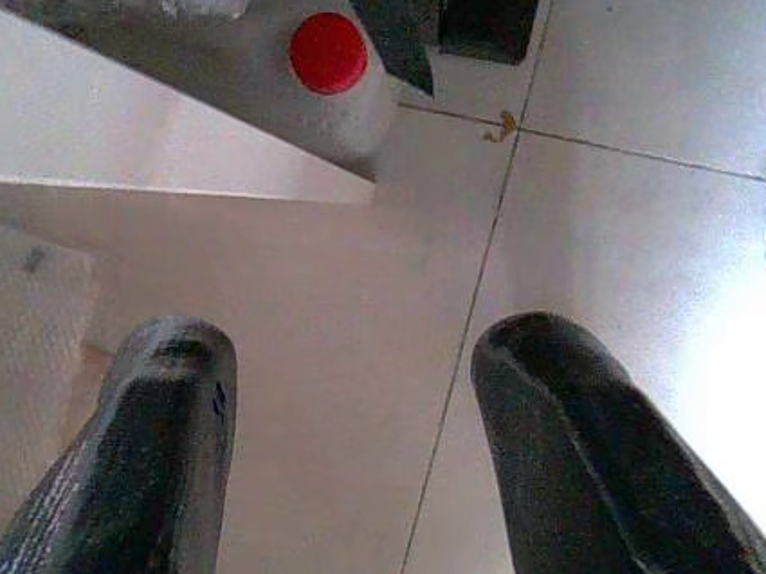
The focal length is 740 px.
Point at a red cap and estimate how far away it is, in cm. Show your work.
Location: (330, 55)
Opposite edges: (328, 11), (328, 94)
Span in pixels = 94 - 11 = 83 px
Real span ≈ 4.3 cm
Distance = focal length · real span / span in pixels = 740 · 4.3 / 83 = 38.3 cm
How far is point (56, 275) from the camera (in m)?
0.73
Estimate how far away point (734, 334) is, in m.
0.61
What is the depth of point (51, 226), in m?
0.72
